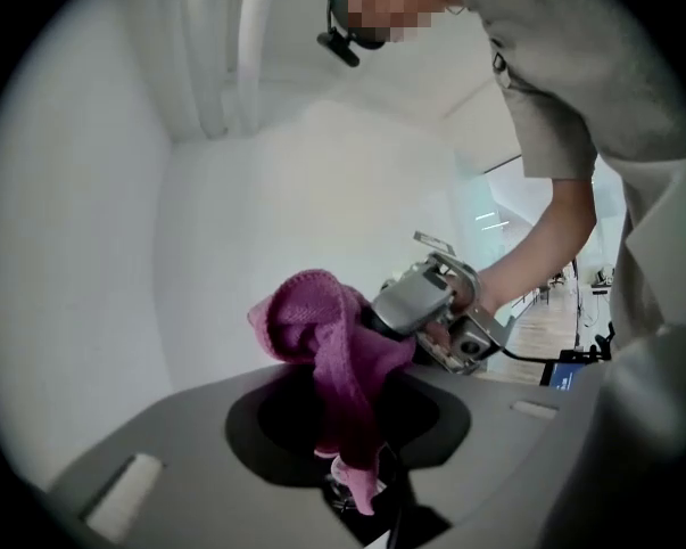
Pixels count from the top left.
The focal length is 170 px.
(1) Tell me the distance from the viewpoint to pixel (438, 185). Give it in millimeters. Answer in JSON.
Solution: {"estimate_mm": 1268}
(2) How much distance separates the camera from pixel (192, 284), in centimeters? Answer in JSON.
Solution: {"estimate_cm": 67.5}
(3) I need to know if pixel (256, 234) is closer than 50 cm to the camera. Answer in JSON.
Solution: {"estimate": false}
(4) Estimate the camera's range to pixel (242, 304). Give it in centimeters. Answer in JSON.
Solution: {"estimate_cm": 75.2}
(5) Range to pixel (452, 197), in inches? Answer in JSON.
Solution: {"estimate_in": 52.5}
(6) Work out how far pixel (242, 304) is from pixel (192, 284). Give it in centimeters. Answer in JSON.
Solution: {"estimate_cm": 27.2}
